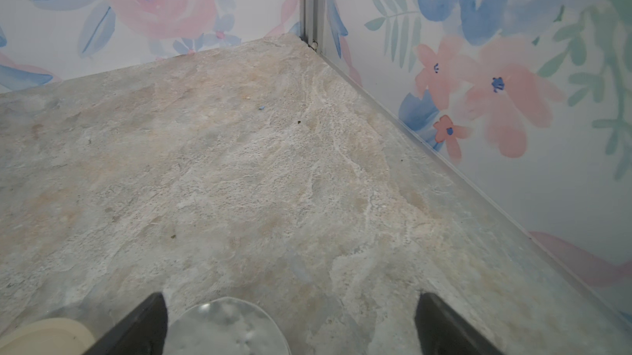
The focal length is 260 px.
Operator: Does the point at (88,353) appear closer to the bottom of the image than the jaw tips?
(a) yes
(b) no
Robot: (a)
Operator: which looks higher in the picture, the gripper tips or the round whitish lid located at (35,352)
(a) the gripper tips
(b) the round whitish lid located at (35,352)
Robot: (a)
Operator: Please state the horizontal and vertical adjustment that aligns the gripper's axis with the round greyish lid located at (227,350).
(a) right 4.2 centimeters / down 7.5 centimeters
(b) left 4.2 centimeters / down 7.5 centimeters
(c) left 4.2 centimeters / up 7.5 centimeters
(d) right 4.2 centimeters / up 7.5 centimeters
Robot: (b)
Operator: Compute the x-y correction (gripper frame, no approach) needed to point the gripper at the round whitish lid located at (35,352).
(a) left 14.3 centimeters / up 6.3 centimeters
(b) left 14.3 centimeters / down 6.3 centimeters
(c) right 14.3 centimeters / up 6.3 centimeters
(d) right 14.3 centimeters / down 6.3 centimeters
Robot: (b)
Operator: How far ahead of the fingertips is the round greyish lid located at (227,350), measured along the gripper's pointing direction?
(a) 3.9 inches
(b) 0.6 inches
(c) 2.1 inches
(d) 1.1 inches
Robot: (d)
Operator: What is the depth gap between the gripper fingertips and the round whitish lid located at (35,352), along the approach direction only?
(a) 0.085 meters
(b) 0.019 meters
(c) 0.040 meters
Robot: (b)
